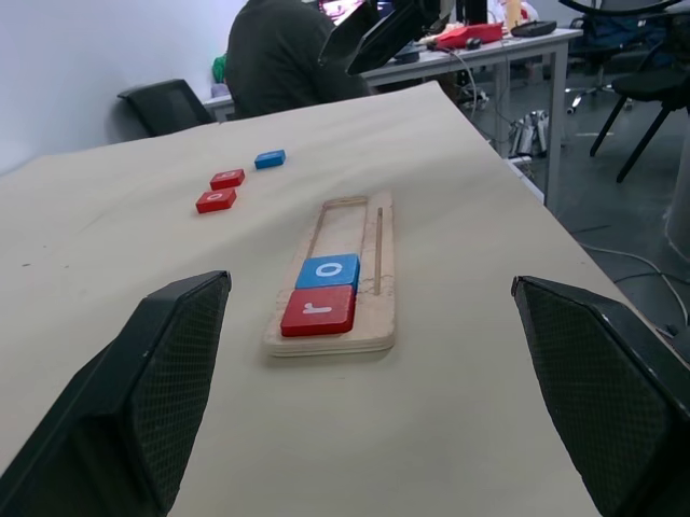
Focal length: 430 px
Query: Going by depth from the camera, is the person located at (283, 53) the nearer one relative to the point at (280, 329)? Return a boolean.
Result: False
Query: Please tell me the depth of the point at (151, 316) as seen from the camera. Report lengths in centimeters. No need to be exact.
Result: About 7 centimeters.
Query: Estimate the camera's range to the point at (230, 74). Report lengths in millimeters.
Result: About 1021 millimeters.
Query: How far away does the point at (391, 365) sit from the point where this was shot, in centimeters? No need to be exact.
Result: About 16 centimeters.
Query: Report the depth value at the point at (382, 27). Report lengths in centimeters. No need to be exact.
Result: About 28 centimeters.
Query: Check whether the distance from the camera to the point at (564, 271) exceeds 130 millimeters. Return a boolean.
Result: True
